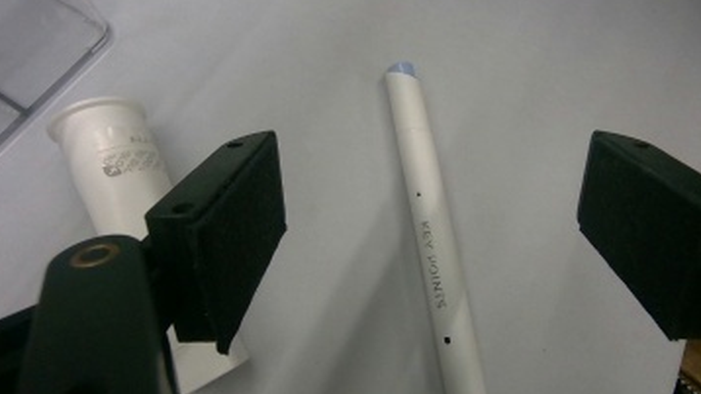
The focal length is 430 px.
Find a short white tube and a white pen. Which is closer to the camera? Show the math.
Short white tube: at (110, 151), depth ≈ 12.3 cm
White pen: at (433, 236), depth ≈ 14.6 cm
Compare the depths: 12.3 < 14.6
Answer: short white tube
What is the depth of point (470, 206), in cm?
15.9
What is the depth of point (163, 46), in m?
0.162
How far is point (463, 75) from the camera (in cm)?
17.6
